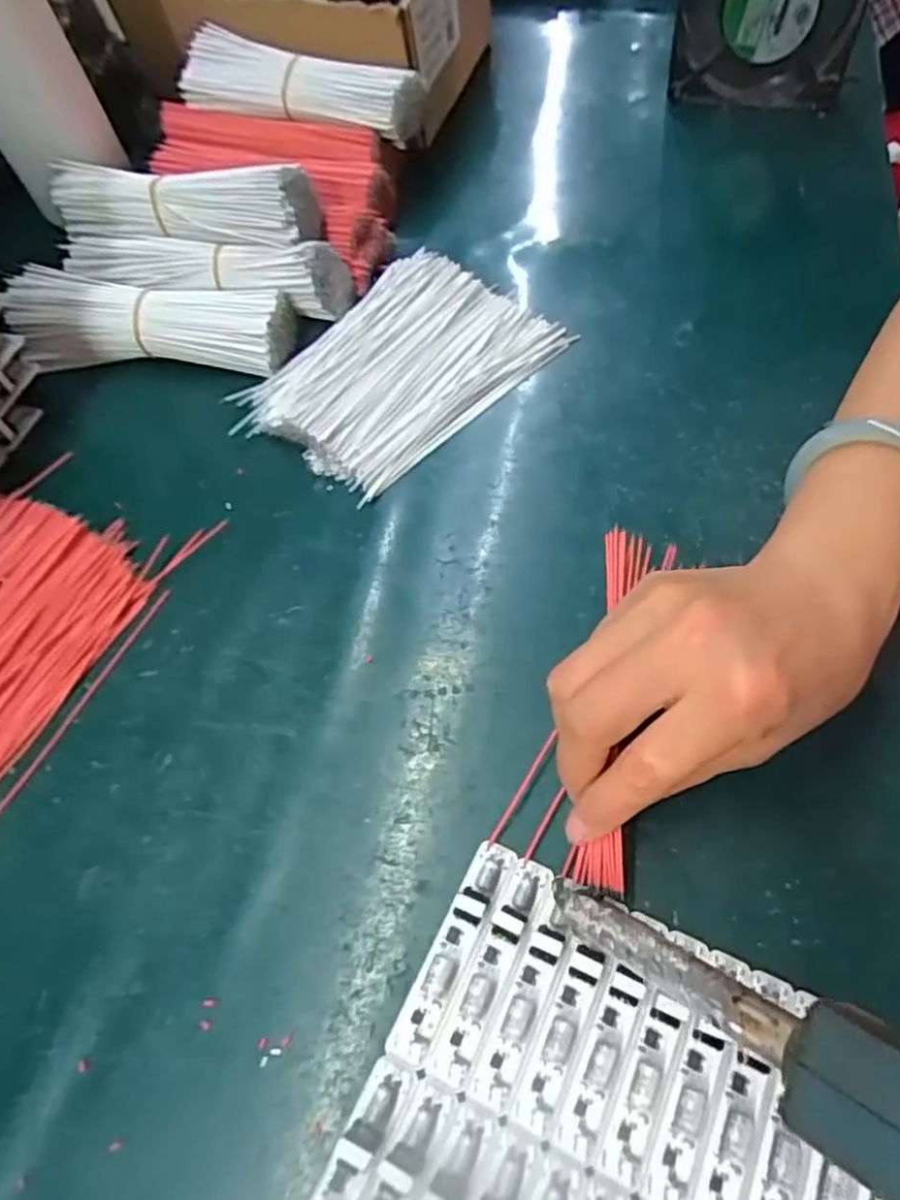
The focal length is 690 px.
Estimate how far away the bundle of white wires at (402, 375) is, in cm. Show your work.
Edges: (229, 433), (577, 338)
Real span ≈ 19.6 cm
Apparent span = sqrt((577 - 229)^2 + (433 - 338)^2) = 361 px
Depth = focal length * real span / apparent span = 690 * 19.6 / 361 = 37.5 cm
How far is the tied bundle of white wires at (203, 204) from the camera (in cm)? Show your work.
Edges: (52, 202), (320, 205)
Real span ≈ 14.9 cm
Apparent span = sqrt((320 - 52)^2 + (205 - 202)^2) = 268 px
Depth = focal length * real span / apparent span = 690 * 14.9 / 268 = 38.4 cm
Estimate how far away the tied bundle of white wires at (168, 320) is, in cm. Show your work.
Edges: (4, 312), (295, 344)
Real span ≈ 16.3 cm
Apparent span = sqrt((295 - 4)^2 + (344 - 312)^2) = 293 px
Depth = focal length * real span / apparent span = 690 * 16.3 / 293 = 38.4 cm
